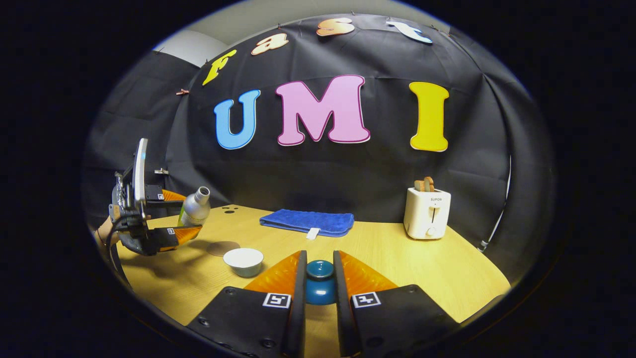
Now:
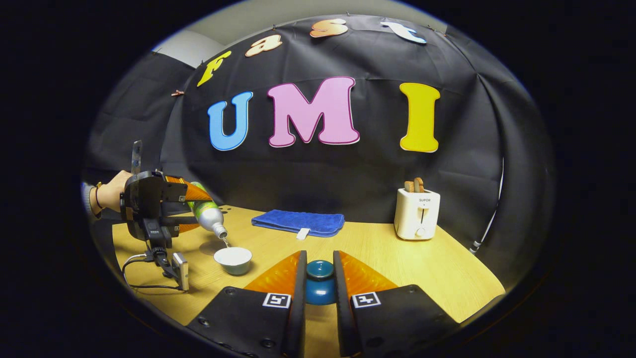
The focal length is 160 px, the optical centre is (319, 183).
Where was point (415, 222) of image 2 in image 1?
[426, 221]
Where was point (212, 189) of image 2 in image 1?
[219, 188]
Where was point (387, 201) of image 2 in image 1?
[397, 200]
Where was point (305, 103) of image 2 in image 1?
[314, 101]
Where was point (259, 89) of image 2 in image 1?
[266, 87]
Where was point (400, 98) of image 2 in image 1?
[410, 97]
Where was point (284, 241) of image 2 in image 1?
[294, 241]
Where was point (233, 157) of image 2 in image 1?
[240, 156]
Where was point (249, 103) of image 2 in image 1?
[257, 101]
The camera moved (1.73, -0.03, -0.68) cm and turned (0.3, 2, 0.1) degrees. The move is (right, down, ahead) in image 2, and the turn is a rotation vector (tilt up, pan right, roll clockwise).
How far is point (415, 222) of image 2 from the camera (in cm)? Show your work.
In image 1: (426, 221)
Lens distortion: too large to triangulate
Estimated depth ≈ 38.5 cm
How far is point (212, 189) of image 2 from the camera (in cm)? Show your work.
In image 1: (219, 188)
Lens distortion: too large to triangulate
Estimated depth ≈ 87.0 cm
